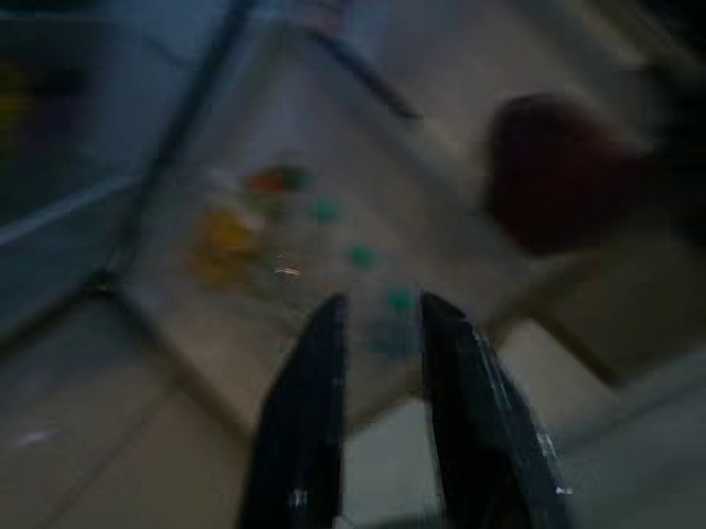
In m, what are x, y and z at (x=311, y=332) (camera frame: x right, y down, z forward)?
(-0.009, 0.014, 0.089)

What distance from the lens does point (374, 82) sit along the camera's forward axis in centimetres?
47.4

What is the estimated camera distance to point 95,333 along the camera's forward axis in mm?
771

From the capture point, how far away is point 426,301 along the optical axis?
100mm

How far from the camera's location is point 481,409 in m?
0.070

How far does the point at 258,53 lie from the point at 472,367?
497mm

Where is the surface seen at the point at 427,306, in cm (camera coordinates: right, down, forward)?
(1.5, 1.0, 9.8)

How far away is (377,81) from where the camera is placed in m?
0.474

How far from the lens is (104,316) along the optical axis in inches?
30.33

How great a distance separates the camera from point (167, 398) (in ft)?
2.492

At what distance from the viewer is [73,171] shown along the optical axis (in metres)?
0.797

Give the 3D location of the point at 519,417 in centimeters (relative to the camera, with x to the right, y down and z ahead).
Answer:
(2.5, 2.5, 7.1)

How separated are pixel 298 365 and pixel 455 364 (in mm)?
28

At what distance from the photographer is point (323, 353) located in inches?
3.28
